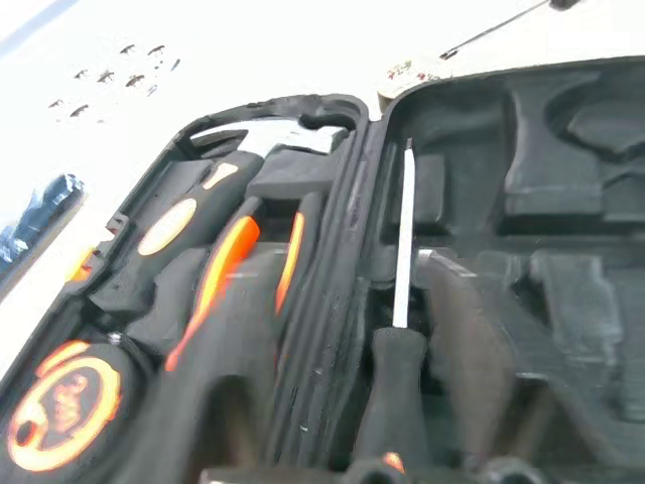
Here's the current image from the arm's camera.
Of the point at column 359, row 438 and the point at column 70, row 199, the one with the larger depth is the point at column 70, row 199.
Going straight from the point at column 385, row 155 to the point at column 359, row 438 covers 0.123 m.
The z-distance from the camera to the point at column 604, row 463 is 0.080 m.
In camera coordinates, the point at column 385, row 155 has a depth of 0.191 m.
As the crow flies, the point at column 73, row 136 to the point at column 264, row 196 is 0.286 m.
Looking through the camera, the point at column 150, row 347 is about 0.162 m away.
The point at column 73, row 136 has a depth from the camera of 0.377 m.
